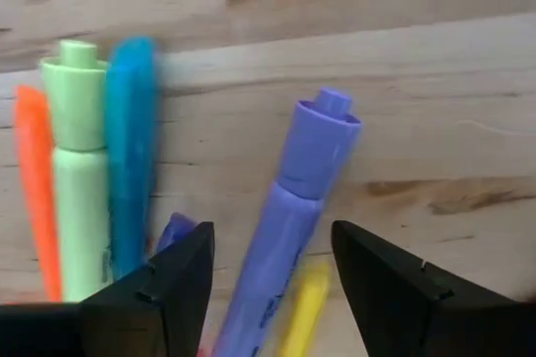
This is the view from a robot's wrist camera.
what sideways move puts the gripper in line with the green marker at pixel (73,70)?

0.056 metres left

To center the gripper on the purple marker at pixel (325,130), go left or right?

right

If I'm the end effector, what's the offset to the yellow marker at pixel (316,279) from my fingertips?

0.015 metres right, 0.020 metres down, 0.002 metres forward

